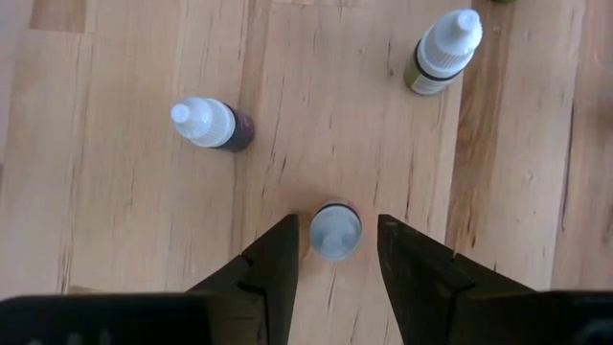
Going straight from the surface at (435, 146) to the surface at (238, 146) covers 8.5 centimetres.
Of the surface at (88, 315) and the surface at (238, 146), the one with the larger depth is the surface at (238, 146).
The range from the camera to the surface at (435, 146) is 13.3 centimetres.
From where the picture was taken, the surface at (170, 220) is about 14.7 centimetres away.
